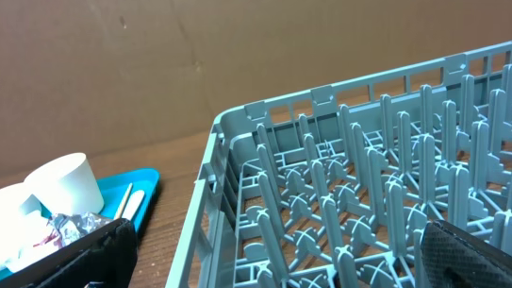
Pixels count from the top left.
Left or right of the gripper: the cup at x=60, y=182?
left

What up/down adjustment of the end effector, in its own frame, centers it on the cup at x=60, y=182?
down 159 millimetres

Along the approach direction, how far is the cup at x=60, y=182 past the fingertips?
248 millimetres

